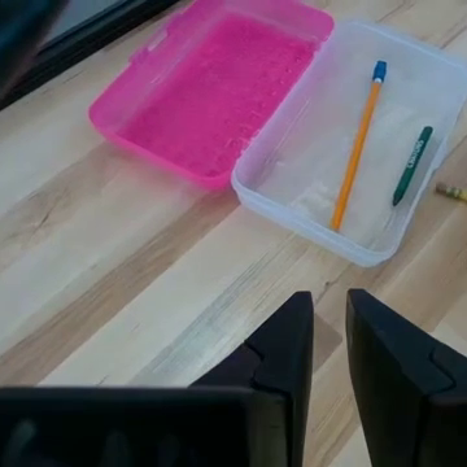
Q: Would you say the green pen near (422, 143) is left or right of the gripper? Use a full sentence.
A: Relative to the gripper, the green pen near (422, 143) is on the right.
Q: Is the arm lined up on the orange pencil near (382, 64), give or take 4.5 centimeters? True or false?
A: false
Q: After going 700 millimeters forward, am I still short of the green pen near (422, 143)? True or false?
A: false
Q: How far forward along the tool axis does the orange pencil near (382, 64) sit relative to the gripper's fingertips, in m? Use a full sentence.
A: Along where the gripper points, the separation between its tips and the orange pencil near (382, 64) is 0.338 meters.
